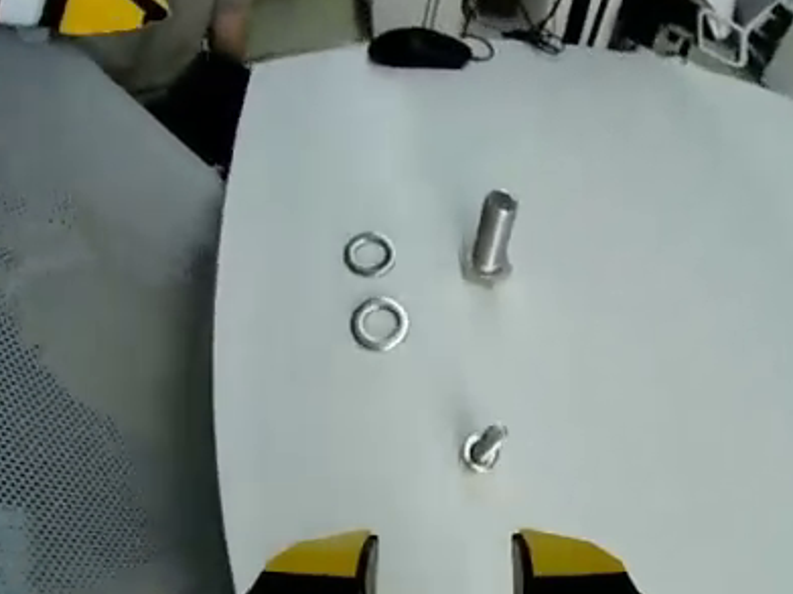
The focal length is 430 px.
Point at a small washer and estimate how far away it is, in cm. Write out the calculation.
Location: (366, 339)
Edges: (351, 323), (408, 323)
Apparent size = 408 − 351 = 57 px
True size ≈ 3.5 cm
Depth = focal length × true size ÷ apparent size = 430 × 3.5 ÷ 57 = 26.4 cm
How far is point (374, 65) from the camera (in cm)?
39.9
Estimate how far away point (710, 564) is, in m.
0.206
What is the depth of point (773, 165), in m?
0.387
